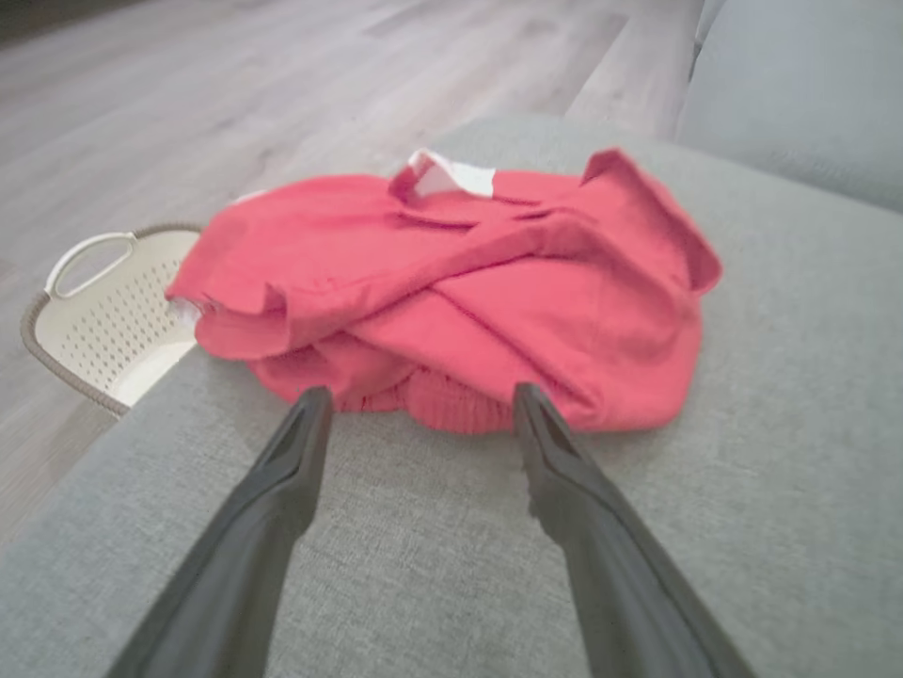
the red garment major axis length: 21.4 cm.
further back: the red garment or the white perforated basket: The white perforated basket.
